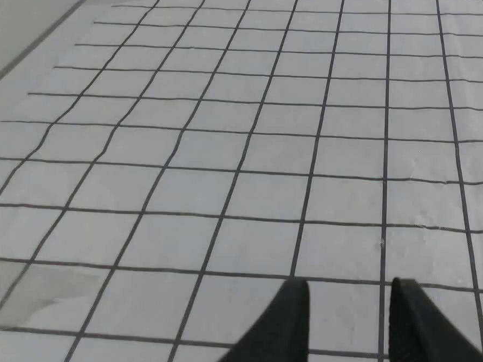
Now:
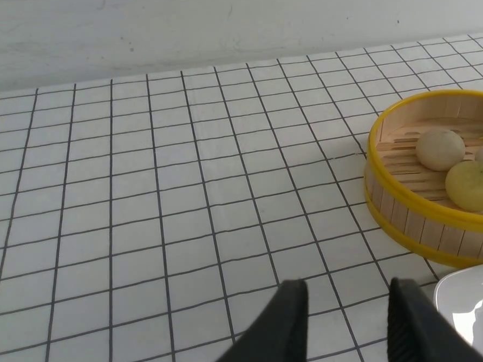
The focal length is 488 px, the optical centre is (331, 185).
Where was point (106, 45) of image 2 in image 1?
out of view
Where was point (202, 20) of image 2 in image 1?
out of view
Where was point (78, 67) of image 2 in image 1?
out of view
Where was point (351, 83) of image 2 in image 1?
out of view
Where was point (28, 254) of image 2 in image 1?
[236, 45]
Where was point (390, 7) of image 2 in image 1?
out of view
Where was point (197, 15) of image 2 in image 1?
out of view
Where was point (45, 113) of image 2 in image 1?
out of view
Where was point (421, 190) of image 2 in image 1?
out of view
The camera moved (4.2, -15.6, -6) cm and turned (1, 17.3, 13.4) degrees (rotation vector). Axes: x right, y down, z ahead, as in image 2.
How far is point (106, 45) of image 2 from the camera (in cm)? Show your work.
In image 1: out of view, so can't triangulate
Depth by eye: about 67.8 cm
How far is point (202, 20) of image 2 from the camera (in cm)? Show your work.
In image 1: out of view, so can't triangulate
Depth by eye: about 69.6 cm
